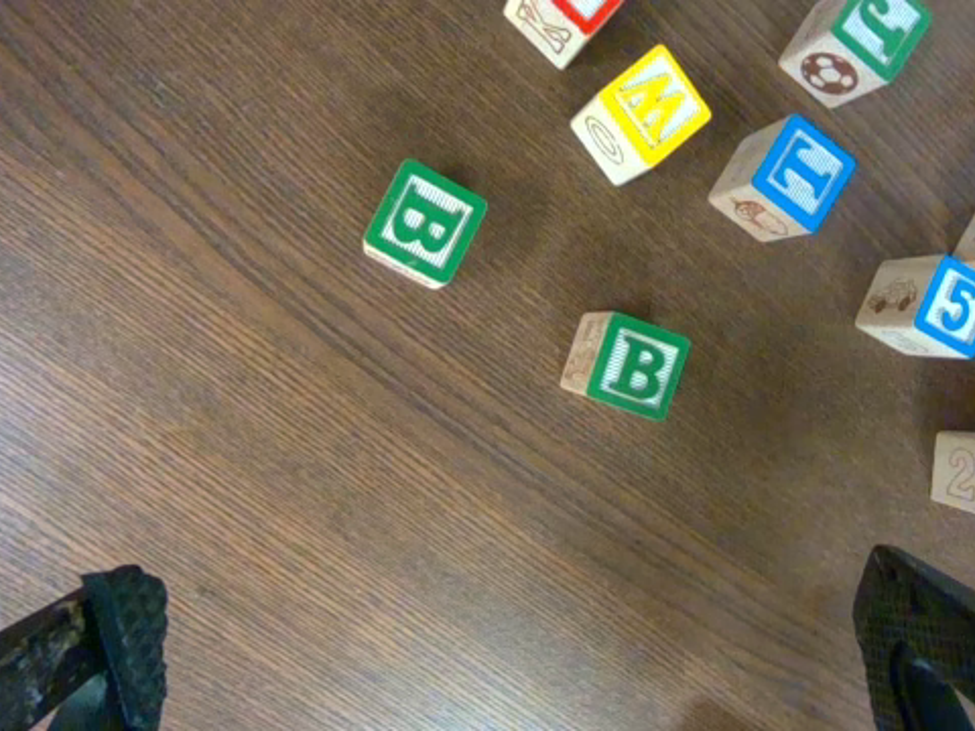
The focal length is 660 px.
[INFO] depth to the yellow-faced cube at (644, 112): 0.216m
[INFO] the green cube at (423, 226) to the yellow-faced cube at (644, 112) dist: 0.083m
